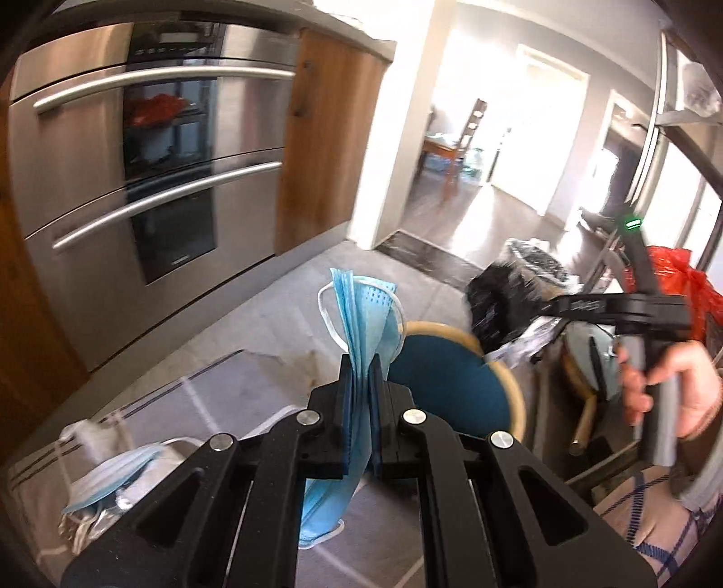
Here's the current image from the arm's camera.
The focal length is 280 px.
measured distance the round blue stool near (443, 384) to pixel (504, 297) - 30cm
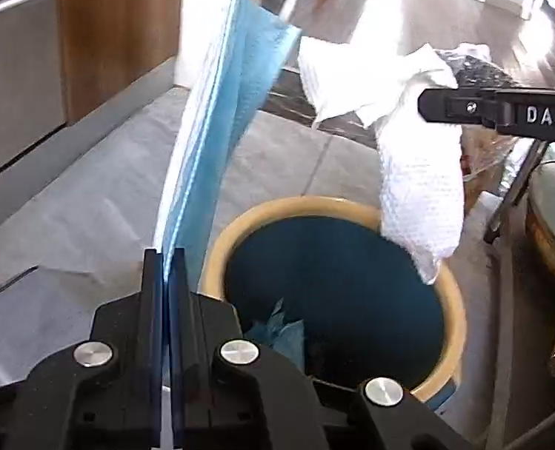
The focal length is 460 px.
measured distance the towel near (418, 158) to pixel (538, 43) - 294cm
